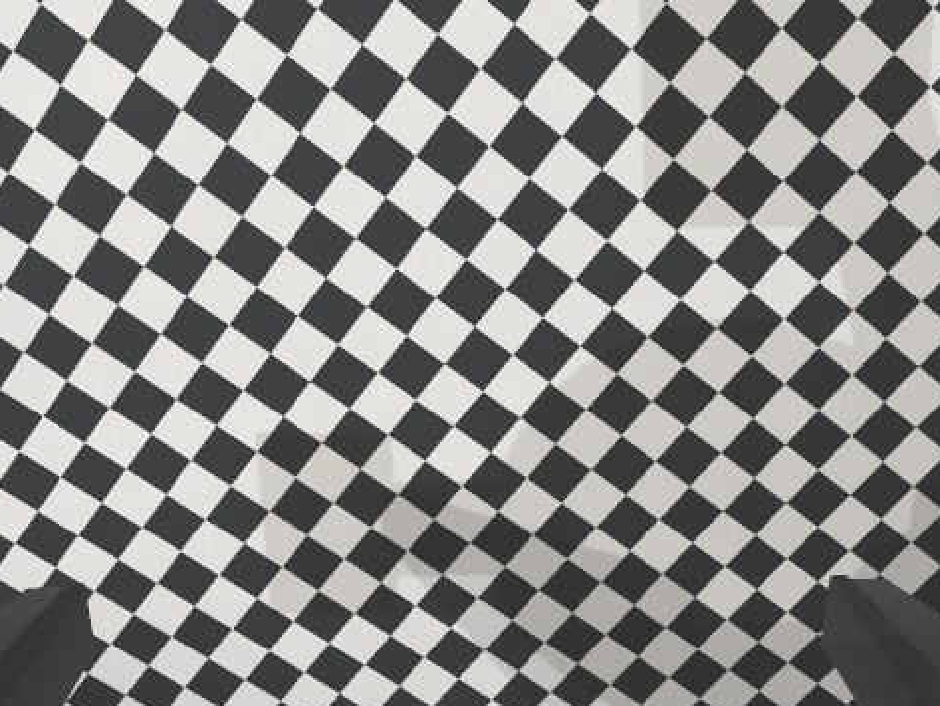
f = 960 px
Operator: In the gripper's frame, what is the left/right and up/down move toward the point at (268, 116)? Give it in cm.
Robot: 3.0cm to the left; 5.0cm up
Operator: Where does the point at (326, 153) sit relative to the end effector, in its frame, along all three axes? Give it in cm.
Robot: 2.1cm to the left; 4.4cm up; 6.5cm forward
Operator: How far apart are the fingertips and the point at (705, 667)? Give it in cm.
Robot: About 10.0cm
Operator: How far ahead of the fingertips is the point at (268, 116), measured along the gripper's pointing direction? Give it in cm.
Robot: About 6.5cm
